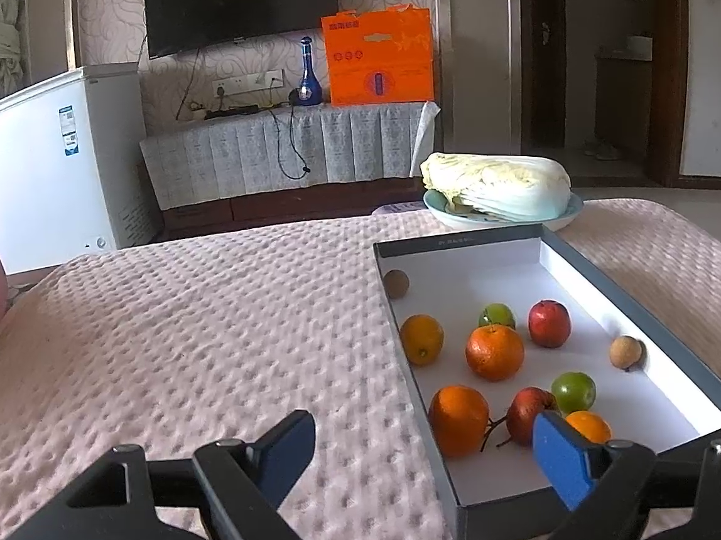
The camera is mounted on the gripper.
What's the minimum gripper opening that fits around the orange fruit near <494, 350>?
(A) 0.021 m (B) 0.039 m
Answer: B
What's the distance to the orange bag from the camera position?
(A) 1.560 m (B) 2.867 m
Answer: A
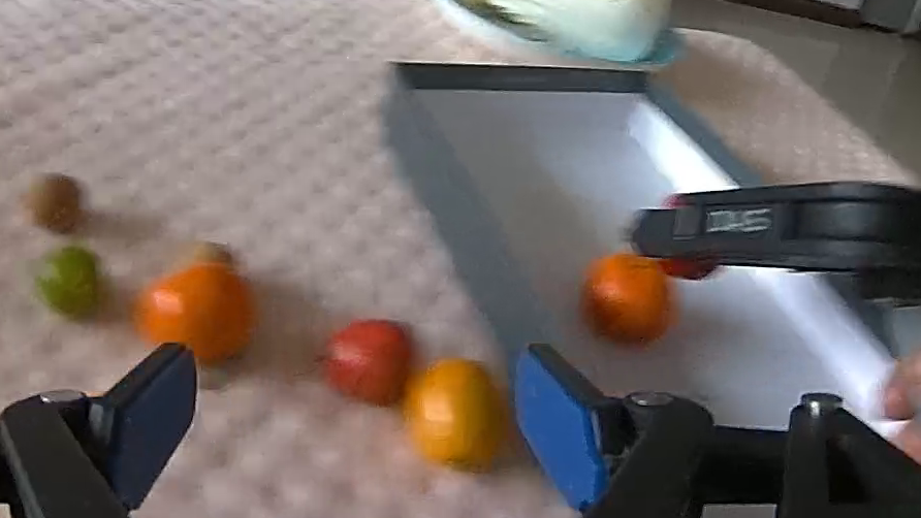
What's the minimum gripper opening that fits around the apple near <368, 359>?
(A) 0.019 m (B) 0.011 m (C) 0.030 m
Answer: C
What's the distance to the small orange fruit near <626, 289> from the camera position?
(A) 0.293 m (B) 0.617 m
Answer: A
